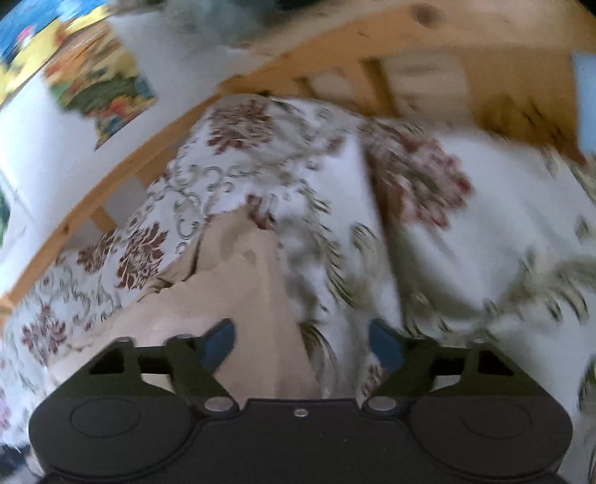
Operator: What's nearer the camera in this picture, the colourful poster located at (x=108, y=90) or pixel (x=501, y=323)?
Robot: Pixel (x=501, y=323)
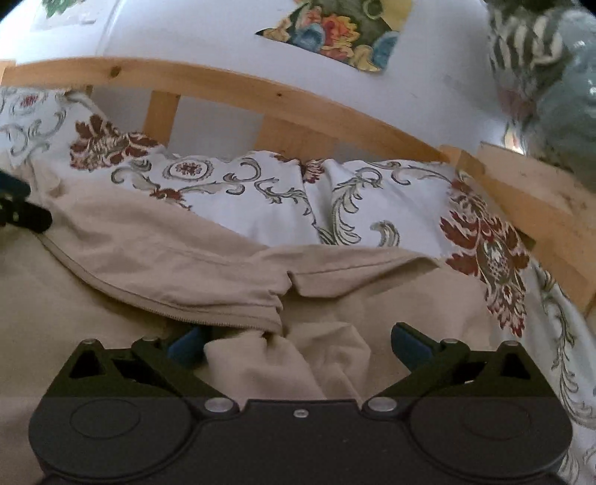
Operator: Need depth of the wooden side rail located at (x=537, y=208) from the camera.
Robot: 0.284 m
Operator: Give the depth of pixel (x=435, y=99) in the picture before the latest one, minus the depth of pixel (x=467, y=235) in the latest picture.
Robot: 0.040 m
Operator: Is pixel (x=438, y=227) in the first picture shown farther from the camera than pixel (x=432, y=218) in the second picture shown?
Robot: No
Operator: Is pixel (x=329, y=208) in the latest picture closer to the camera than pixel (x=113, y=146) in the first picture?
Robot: Yes
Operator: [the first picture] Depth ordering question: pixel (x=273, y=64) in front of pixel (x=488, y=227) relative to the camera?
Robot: No
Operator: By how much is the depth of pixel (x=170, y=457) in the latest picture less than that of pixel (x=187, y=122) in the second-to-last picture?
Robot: 0.618 m
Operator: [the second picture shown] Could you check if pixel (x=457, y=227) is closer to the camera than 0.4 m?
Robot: Yes
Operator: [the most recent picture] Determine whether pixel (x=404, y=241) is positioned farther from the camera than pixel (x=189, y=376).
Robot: Yes
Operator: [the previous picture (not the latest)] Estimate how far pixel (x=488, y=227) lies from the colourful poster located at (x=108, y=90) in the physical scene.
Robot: 0.912 m
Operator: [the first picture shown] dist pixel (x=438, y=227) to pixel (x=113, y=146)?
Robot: 0.846 m
